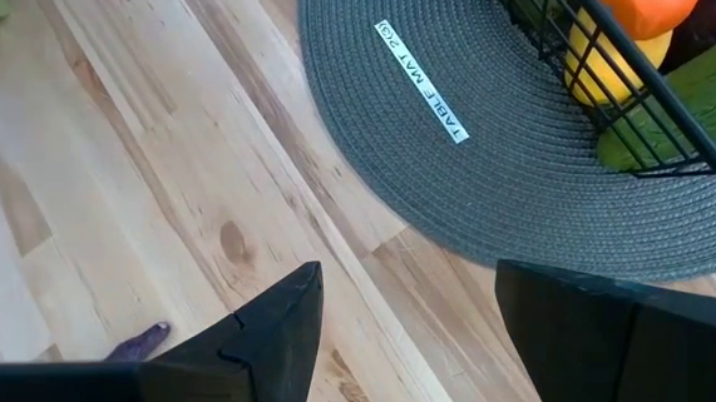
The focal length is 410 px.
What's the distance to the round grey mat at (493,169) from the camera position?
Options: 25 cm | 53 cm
25 cm
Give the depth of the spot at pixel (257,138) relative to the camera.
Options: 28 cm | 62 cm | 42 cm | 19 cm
28 cm
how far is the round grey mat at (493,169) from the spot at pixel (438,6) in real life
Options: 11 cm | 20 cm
11 cm
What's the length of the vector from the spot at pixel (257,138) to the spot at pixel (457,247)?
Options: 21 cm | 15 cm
15 cm
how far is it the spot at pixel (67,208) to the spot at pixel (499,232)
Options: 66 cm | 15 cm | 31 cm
31 cm
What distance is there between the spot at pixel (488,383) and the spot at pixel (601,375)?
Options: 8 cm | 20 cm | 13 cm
20 cm
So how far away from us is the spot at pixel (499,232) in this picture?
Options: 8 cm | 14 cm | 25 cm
25 cm
